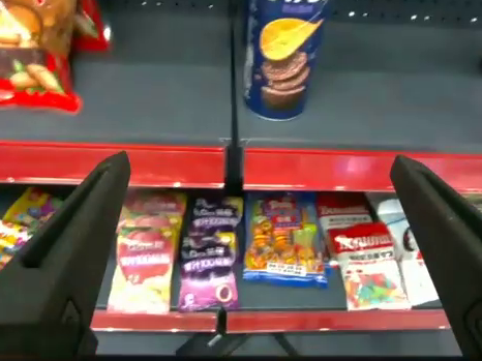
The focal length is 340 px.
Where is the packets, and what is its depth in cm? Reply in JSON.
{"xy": [216, 259], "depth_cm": 67.8}
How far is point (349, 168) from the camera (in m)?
0.326
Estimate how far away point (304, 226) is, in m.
0.723
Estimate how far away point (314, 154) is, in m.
0.319
